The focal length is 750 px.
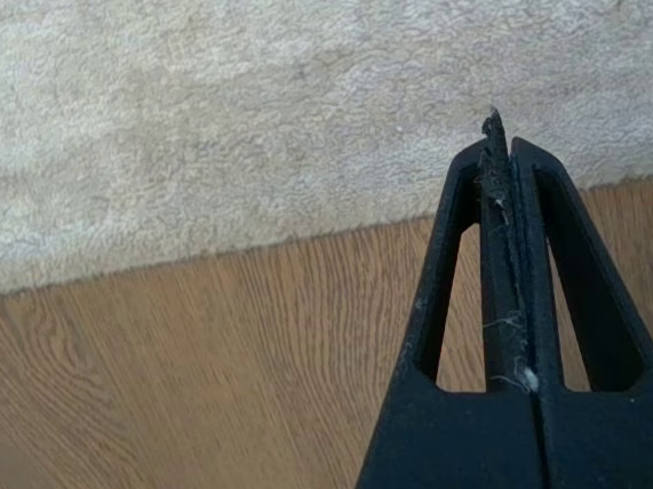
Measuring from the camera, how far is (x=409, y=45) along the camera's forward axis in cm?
43.0

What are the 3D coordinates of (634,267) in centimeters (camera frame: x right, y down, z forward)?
(20.8, 1.7, 47.9)

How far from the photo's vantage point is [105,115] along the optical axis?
48.8 centimetres

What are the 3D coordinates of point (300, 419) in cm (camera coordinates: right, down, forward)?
(-1.8, 13.6, 59.3)

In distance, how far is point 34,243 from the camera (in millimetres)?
546

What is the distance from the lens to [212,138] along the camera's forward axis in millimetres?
483

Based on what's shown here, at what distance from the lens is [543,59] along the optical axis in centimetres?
41.9

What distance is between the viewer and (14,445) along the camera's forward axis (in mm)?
654

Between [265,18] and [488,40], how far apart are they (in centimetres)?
13.2

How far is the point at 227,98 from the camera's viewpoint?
0.468 meters

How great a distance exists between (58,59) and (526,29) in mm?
284

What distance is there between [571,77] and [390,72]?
0.108 meters

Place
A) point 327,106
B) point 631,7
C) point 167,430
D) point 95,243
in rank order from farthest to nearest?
point 167,430, point 95,243, point 327,106, point 631,7

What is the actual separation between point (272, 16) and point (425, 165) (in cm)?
12.9

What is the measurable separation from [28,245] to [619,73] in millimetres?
410

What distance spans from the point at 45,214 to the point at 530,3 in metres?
0.348

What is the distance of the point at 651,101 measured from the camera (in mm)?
418

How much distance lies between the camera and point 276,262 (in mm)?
528

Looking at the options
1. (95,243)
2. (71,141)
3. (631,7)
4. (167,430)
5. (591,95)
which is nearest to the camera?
(631,7)

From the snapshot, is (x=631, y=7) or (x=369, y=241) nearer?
(x=631, y=7)

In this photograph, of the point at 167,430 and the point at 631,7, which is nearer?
the point at 631,7

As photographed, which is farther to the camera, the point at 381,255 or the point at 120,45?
the point at 381,255

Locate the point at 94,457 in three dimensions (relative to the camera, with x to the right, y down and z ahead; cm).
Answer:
(-18.5, 17.3, 64.7)
